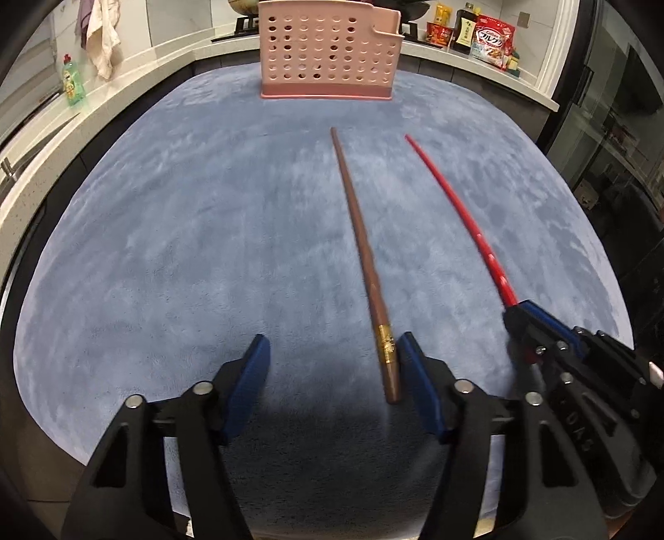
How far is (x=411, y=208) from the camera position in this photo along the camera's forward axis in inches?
7.02

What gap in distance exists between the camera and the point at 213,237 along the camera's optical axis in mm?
151

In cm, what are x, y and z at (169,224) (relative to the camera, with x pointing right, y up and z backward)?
(-11.7, 3.2, -15.4)

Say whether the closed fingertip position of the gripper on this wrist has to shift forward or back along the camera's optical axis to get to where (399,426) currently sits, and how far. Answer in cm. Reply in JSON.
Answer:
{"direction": "back", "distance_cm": 2.8}

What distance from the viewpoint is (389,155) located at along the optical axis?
21.3 cm

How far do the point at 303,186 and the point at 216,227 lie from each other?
0.07 meters

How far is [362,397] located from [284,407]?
0.121 ft

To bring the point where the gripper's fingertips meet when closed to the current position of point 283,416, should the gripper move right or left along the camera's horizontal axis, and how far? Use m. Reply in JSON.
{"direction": "left", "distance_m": 0.022}

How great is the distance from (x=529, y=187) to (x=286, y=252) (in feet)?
0.94

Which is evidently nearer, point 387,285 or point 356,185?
point 387,285

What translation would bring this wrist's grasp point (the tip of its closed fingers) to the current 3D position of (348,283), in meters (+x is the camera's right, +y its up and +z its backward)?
(0.009, 0.027, -0.011)

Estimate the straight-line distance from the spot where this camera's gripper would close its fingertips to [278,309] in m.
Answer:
0.03

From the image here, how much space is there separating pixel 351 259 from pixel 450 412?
10.2 centimetres

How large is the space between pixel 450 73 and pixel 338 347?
0.88m

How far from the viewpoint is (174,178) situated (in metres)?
0.18

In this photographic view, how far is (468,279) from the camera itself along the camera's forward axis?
0.15m

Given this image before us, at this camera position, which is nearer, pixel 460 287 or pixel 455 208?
pixel 460 287

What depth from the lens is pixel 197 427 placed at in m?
0.05

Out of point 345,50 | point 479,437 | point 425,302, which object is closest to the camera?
point 479,437

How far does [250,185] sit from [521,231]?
0.23 metres

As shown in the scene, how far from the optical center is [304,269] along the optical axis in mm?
144

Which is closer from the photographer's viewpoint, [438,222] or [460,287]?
[460,287]

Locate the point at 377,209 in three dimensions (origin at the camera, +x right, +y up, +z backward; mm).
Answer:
(31, 42, -174)

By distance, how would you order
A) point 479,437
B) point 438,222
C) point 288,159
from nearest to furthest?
point 479,437 < point 438,222 < point 288,159

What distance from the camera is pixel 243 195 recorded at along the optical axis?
172 millimetres

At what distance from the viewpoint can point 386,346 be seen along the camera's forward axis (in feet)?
0.39

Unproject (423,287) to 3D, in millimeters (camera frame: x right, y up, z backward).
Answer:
(53, -11, -144)
